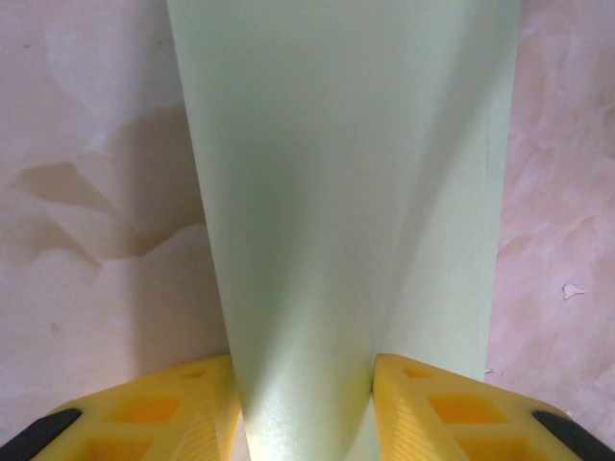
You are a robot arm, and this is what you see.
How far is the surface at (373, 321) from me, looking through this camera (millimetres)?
Approximately 98 mm.
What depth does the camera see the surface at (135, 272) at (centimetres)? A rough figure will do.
Around 8 cm.
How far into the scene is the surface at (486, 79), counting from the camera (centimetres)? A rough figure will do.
Around 10 cm.
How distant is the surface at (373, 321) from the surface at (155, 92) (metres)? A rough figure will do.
Estimated: 0.07 m.
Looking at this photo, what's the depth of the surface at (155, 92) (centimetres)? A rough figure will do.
It's about 7 cm away.
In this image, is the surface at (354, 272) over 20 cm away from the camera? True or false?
false
